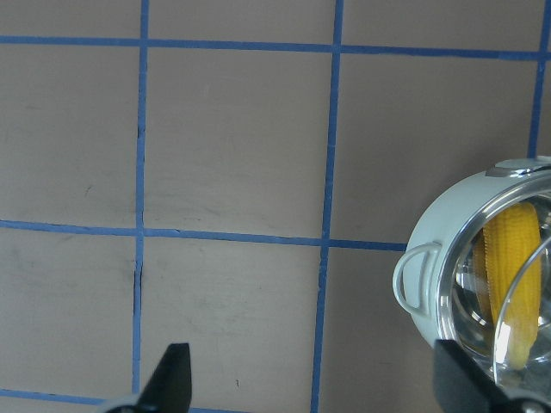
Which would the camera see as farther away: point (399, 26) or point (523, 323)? point (399, 26)
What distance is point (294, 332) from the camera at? 51.7 cm
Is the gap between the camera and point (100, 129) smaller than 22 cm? no
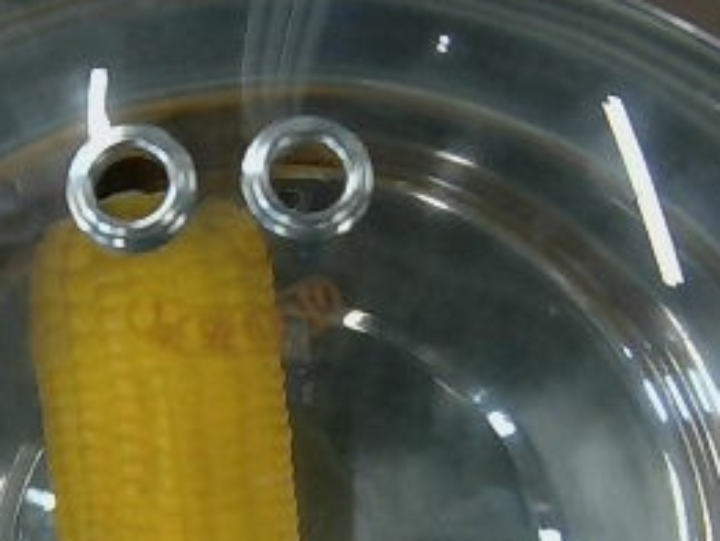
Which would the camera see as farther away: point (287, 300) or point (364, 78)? point (287, 300)
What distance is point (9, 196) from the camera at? 22.3 cm
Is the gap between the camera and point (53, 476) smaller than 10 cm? no
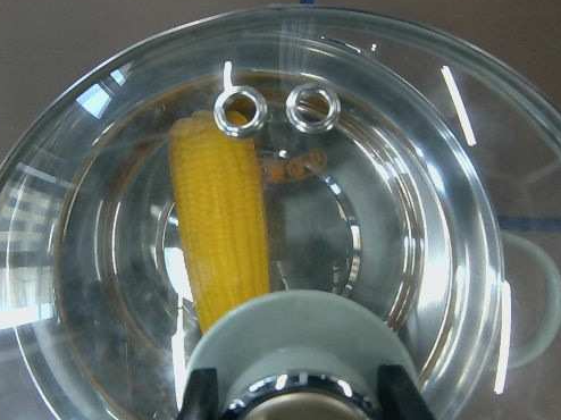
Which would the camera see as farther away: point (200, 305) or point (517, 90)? point (200, 305)
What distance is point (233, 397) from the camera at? 14.3 cm
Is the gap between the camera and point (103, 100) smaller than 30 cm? yes
